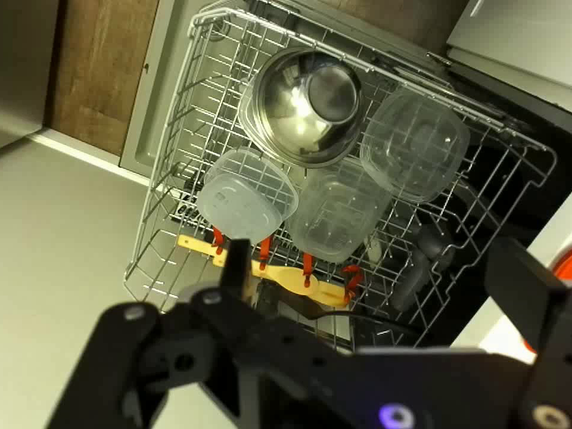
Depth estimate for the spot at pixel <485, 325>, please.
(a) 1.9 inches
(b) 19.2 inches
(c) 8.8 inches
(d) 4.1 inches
b
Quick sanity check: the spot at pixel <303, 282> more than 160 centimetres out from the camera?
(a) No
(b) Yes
a
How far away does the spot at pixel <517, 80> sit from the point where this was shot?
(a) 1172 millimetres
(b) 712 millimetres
b
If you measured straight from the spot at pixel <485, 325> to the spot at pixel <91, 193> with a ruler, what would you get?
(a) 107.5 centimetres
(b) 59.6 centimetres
a
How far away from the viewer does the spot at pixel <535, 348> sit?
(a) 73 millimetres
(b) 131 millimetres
b
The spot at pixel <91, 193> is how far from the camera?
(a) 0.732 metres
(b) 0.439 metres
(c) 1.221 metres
c
